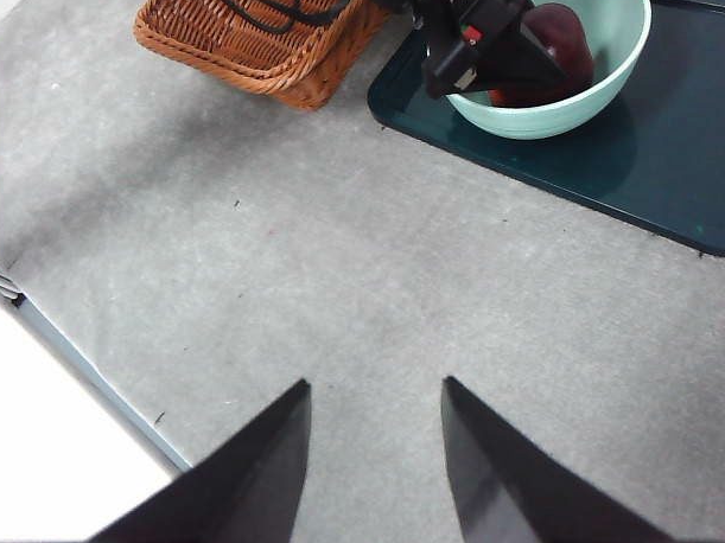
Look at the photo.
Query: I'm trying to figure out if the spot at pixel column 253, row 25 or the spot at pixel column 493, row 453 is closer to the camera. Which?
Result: Pretty sure it's the spot at pixel column 493, row 453.
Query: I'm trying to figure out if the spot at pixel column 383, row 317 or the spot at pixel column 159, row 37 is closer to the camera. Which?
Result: Pretty sure it's the spot at pixel column 383, row 317.
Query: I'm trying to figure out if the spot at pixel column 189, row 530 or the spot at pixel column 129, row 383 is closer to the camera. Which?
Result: Pretty sure it's the spot at pixel column 189, row 530.
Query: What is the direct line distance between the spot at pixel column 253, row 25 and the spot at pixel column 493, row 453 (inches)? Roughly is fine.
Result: Straight line: 18 inches.
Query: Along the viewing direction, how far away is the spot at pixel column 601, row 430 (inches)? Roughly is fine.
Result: Somewhere near 10 inches.
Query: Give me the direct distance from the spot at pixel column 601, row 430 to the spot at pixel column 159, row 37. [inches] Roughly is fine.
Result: 16 inches or so.
